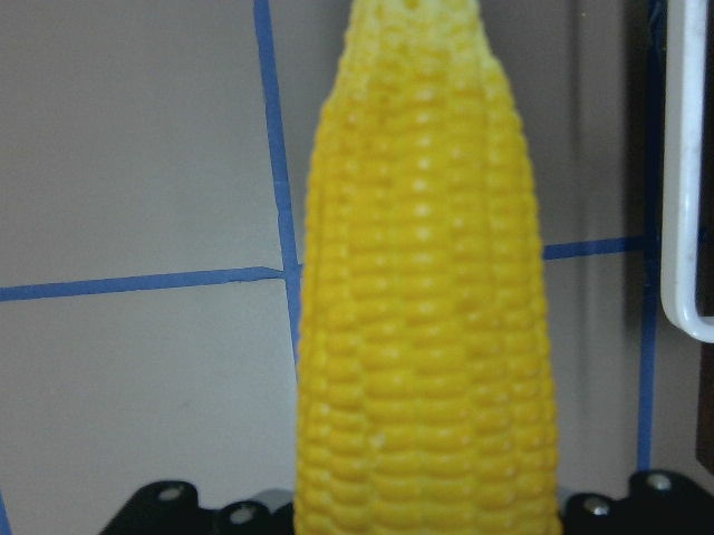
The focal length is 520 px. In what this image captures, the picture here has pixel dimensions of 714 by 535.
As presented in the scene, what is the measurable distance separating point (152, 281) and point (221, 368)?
0.258ft

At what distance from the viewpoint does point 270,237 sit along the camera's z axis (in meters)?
0.354

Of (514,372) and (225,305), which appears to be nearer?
(514,372)

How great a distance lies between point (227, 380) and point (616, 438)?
292 millimetres

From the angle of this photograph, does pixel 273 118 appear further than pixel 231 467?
No

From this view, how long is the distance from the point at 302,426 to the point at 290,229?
0.263 meters

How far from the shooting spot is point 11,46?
0.330 metres

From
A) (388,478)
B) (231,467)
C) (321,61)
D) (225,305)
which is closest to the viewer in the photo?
(388,478)

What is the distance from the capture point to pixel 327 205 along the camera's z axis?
0.318ft

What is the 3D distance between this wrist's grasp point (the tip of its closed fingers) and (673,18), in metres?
0.211

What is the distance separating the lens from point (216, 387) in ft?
1.236

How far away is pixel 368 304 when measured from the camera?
3.57 inches

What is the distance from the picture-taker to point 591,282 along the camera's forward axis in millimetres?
362

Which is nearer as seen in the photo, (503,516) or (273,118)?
(503,516)

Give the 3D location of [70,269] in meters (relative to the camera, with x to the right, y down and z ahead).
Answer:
(-0.203, 0.002, 0.359)

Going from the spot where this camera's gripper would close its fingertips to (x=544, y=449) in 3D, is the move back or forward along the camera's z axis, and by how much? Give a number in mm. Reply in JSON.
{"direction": "back", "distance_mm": 66}

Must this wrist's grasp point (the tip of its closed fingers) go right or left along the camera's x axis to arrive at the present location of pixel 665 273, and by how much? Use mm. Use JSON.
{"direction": "right", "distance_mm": 125}

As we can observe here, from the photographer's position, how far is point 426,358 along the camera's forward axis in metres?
0.089

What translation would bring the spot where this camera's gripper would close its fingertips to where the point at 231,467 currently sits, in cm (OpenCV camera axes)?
(-11.0, 9.4, 22.9)

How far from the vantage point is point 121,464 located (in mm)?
389

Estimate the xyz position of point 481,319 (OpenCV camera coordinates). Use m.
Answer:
(0.021, 0.009, 0.090)

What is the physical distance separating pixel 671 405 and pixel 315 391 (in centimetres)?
37.8

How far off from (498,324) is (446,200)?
24 millimetres

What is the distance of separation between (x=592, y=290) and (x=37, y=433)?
1.378ft

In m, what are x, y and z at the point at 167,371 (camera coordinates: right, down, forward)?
(-0.141, 0.076, 0.375)

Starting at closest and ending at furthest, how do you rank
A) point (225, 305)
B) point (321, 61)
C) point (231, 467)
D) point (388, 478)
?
1. point (388, 478)
2. point (321, 61)
3. point (225, 305)
4. point (231, 467)

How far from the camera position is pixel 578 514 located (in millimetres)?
108
